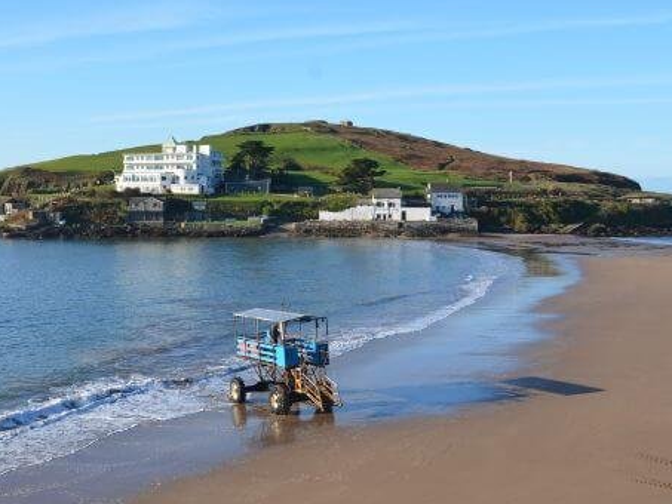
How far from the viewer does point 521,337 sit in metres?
38.3

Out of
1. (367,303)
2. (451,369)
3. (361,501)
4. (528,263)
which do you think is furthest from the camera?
(528,263)

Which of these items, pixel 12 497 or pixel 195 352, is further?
pixel 195 352

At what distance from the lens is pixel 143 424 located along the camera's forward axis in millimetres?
24608

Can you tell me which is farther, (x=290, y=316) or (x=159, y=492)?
(x=290, y=316)

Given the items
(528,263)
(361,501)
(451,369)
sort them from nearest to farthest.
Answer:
(361,501) → (451,369) → (528,263)

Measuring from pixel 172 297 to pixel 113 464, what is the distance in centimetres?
3100

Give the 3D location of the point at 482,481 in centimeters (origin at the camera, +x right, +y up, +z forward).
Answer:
(314, -492, 1957)

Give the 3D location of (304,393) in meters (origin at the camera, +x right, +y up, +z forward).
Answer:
(-0.92, -4.19, 26.77)

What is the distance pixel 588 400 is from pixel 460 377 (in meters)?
4.78

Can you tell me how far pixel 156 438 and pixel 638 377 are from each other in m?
15.8

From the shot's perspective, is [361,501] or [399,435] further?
[399,435]

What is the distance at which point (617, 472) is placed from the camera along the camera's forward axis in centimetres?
1998

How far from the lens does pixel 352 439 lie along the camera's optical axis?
916 inches

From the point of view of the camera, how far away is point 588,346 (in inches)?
1409

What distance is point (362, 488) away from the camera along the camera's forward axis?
19.2 meters

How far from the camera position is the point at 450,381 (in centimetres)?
2956

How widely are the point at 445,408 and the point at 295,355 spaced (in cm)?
470

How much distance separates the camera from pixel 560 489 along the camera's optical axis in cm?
1886

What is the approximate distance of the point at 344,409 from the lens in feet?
86.9

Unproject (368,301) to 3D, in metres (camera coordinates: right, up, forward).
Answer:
(1.80, -2.79, 50.88)

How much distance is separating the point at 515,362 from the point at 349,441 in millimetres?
11306

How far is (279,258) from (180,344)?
38391 mm
